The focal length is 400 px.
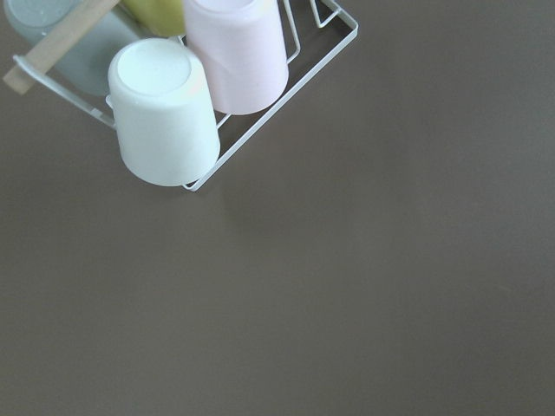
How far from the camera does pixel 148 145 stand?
0.812ft

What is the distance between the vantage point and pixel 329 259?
37.8 cm

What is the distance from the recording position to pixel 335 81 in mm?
396

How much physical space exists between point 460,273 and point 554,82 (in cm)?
19.9

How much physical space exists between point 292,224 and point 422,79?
0.614ft

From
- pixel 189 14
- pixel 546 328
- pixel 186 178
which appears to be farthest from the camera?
pixel 546 328

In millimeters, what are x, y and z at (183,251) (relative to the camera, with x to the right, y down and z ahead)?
(-93, 41, 395)

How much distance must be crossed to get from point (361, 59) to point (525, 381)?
329mm

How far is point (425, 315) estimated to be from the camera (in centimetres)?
36.3

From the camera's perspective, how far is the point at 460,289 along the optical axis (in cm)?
36.2

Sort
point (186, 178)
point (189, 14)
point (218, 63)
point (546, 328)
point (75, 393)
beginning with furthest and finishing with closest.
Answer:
point (75, 393) > point (546, 328) > point (186, 178) > point (218, 63) > point (189, 14)

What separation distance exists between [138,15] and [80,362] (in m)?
0.323

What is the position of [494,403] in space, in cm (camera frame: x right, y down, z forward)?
(18.8, 16.8, 34.9)

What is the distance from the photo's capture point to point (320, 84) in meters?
0.398

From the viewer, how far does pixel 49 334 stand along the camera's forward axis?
0.402 metres

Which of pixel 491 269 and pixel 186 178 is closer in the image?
pixel 186 178

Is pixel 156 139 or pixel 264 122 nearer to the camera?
pixel 156 139

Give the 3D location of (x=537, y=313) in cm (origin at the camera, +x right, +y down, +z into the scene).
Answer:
(22.8, 9.0, 35.3)

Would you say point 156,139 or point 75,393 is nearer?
point 156,139

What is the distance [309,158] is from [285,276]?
11.5 centimetres

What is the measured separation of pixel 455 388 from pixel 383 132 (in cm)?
24.0

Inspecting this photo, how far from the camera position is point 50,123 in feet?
1.399

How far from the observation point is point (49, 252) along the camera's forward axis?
0.411m
